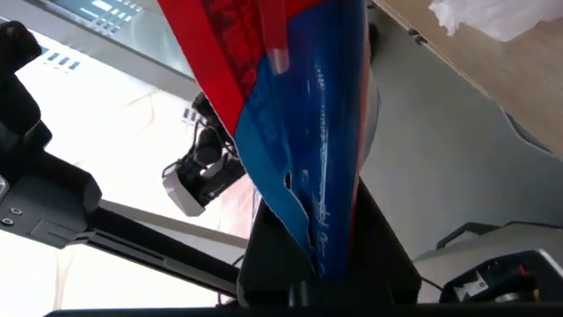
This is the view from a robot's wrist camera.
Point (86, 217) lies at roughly 27 cm from the camera.
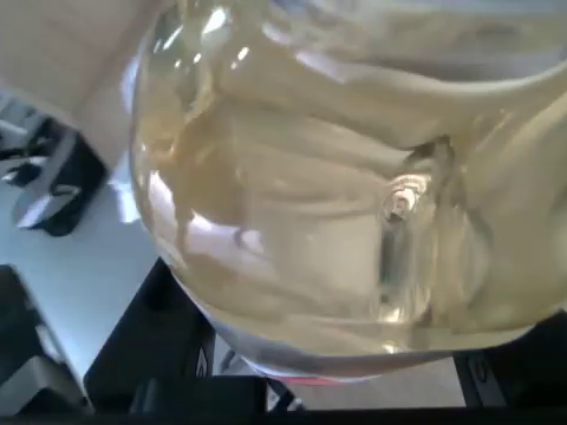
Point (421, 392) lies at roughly 25 cm from the camera.
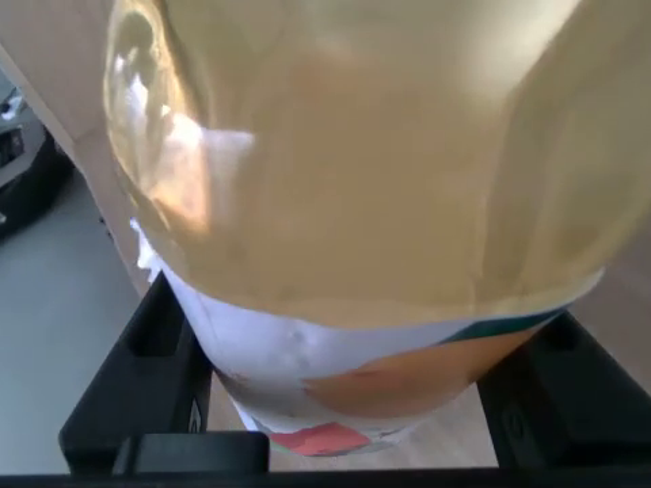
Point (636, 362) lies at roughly 34 cm from the camera.
